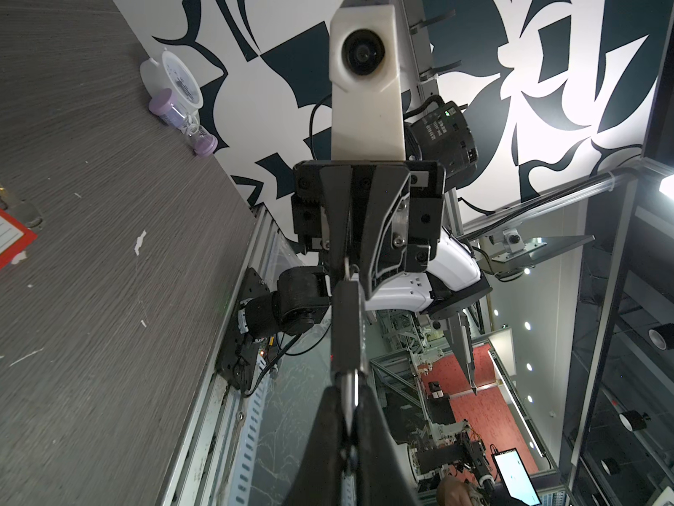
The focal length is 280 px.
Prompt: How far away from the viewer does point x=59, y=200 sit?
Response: approx. 10.7in

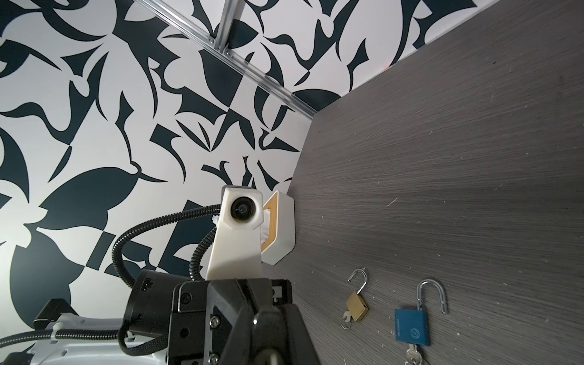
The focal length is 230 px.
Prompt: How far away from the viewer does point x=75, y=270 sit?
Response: approx. 22.0in

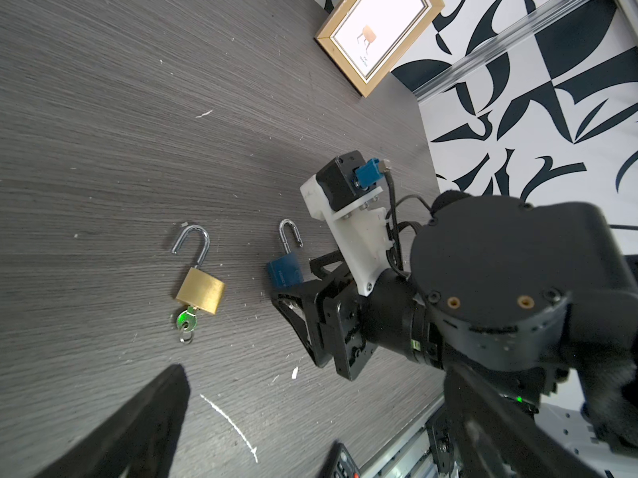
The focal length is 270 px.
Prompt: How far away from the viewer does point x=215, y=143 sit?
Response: approx. 10.8in

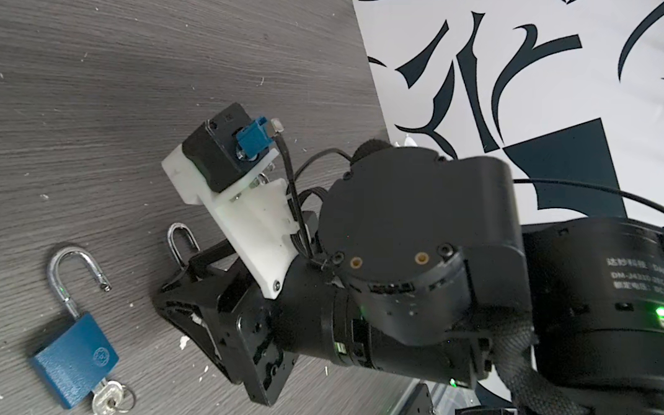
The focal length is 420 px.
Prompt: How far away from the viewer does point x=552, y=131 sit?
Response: approx. 27.1in

